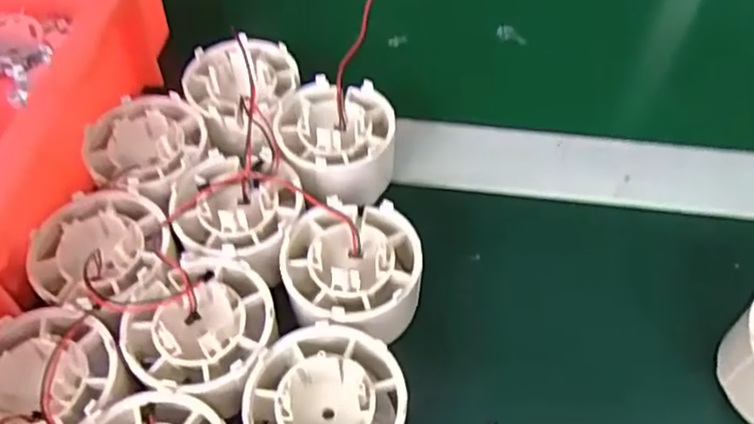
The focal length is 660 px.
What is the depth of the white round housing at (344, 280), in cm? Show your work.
Opposite edges: (279, 266), (423, 266)
True size ≈ 5.6 cm
Size in the image = 423 - 279 = 144 px
Depth = focal length × true size / size in the image = 660 × 5.6 / 144 = 25.7 cm
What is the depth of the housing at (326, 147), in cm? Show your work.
Opposite edges: (322, 74), (322, 200)
True size ≈ 5.7 cm
Size in the image = 200 - 74 = 126 px
Depth = focal length × true size / size in the image = 660 × 5.7 / 126 = 29.9 cm
